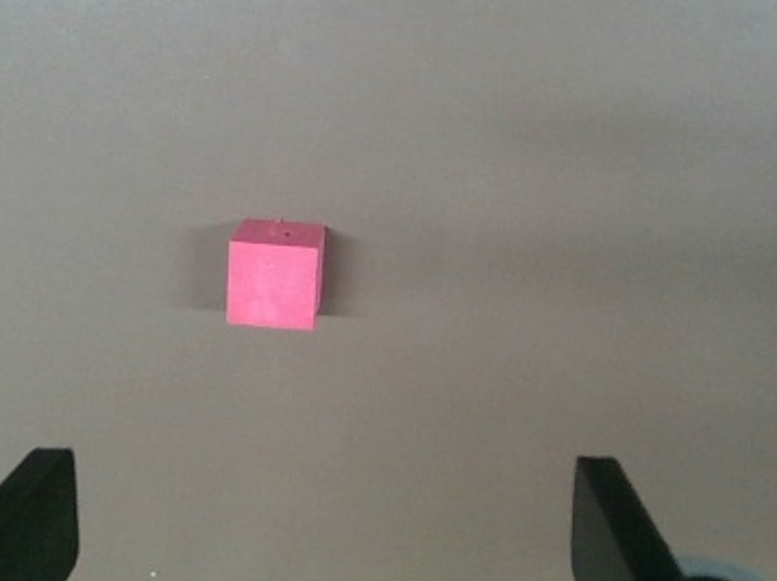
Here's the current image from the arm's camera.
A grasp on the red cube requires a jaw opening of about 0.066 m.
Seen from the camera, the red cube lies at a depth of 0.572 m.
